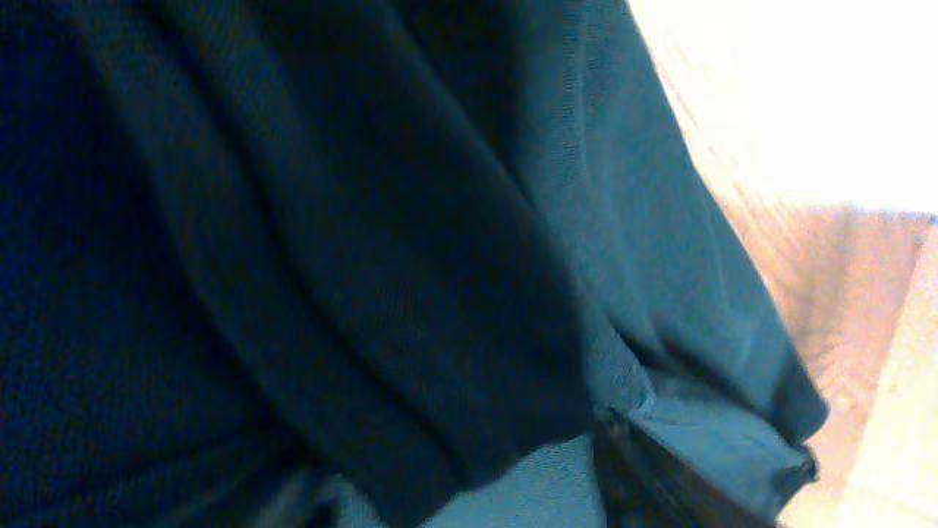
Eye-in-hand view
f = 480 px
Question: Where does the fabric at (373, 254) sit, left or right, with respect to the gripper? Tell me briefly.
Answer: Left, judging by the image.

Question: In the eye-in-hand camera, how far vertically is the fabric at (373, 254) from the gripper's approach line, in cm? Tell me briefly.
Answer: Just 2.9 centimeters up.

